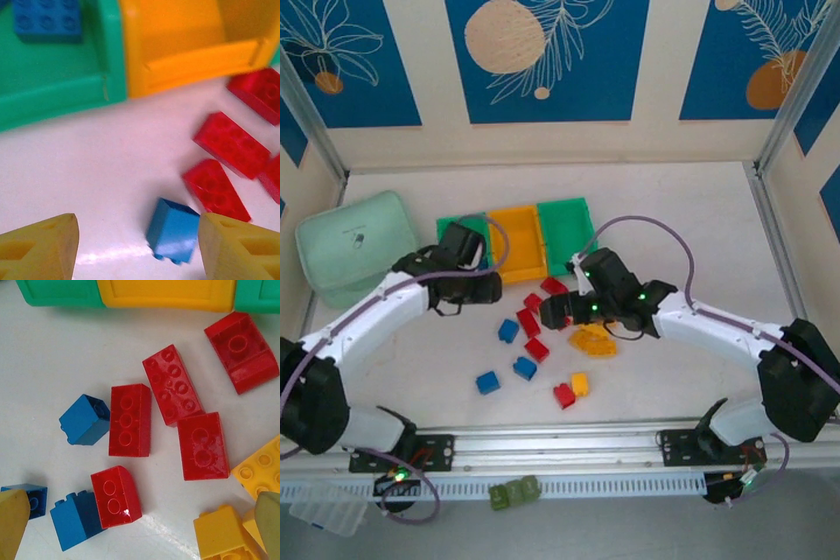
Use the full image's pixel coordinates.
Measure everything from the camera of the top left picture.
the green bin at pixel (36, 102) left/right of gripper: left
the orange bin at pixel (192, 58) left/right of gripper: right
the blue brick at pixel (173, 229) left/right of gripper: right
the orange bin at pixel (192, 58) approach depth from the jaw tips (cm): 10.5
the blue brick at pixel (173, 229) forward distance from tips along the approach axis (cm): 6.3
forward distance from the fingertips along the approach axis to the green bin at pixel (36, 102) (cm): 7.8
